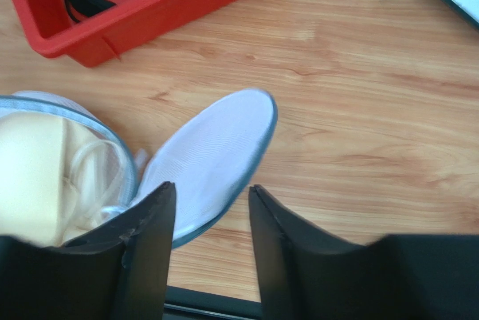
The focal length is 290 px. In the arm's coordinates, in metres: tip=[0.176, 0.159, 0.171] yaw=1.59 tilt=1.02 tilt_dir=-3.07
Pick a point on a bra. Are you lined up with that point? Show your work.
Bra: pixel (13, 173)
Going straight down, the gripper lands at: (227, 195)
Gap right in the picture: about -0.178 m
Gap up in the picture: about 0.017 m
Picture right, in the arm's axes = (cos(yaw), sin(yaw)) = (cos(1.59), sin(1.59)) = (-0.019, 1.000)
Picture up, in the arm's axes = (-sin(yaw), cos(yaw)) = (-1.000, -0.019)
Move = gap right * picture right + gap up * picture up = -0.178 * (-0.019, 1.000) + 0.017 * (-1.000, -0.019) = (-0.014, -0.178) m
New position = tip + move = (0.176, 0.159) + (-0.014, -0.178) = (0.162, -0.019) m
Length of the move = sqrt((-0.014)^2 + (-0.178)^2) = 0.179 m
Lined up (within 0.02 m)? 0.179 >= 0.02, so no
